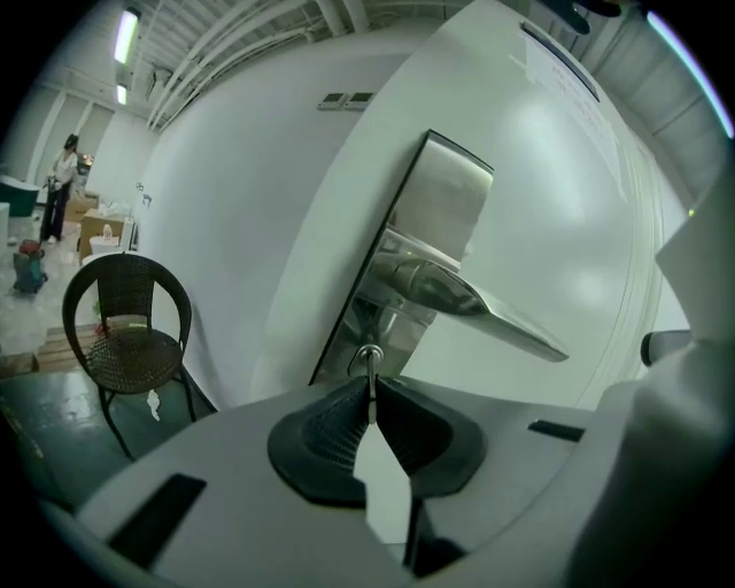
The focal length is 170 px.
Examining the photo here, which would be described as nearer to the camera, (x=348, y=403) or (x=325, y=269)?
(x=348, y=403)

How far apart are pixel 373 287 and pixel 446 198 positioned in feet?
0.291

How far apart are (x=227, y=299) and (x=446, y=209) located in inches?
8.44

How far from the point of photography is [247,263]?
0.138m

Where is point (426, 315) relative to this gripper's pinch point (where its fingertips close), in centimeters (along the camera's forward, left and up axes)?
(1.9, -3.7, 3.5)

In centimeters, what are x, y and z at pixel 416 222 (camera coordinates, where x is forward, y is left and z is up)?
(11.9, -3.5, 5.0)

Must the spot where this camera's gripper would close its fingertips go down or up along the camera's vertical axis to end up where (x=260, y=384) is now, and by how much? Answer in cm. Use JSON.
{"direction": "down", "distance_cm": 4.2}

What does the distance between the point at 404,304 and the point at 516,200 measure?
5.87 inches

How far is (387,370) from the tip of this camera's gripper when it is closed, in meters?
0.032

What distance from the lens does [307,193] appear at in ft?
0.416

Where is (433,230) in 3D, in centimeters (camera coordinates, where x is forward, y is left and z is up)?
(12.0, -4.8, 4.5)

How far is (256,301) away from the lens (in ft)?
0.464

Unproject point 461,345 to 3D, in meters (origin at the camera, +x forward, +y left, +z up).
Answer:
(0.144, -0.084, -0.050)

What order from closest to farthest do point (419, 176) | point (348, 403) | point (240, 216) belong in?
point (348, 403) → point (419, 176) → point (240, 216)

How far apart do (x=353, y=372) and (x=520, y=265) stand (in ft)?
0.598

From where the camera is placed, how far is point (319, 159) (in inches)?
4.80

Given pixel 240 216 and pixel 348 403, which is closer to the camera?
pixel 348 403

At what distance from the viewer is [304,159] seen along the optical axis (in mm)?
122

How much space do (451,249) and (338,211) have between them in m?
0.092

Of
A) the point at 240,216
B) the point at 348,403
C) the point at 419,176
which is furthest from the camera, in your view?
the point at 240,216

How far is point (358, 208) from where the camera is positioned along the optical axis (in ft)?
0.407

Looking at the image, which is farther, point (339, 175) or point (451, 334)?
point (451, 334)

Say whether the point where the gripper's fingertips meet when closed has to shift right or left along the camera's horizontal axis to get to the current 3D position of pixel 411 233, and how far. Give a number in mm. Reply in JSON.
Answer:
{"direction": "right", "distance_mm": 23}

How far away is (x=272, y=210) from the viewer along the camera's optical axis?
0.423 feet

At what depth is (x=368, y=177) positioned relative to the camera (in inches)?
4.75

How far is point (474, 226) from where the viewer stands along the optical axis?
122 mm

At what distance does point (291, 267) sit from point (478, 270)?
15.6 cm
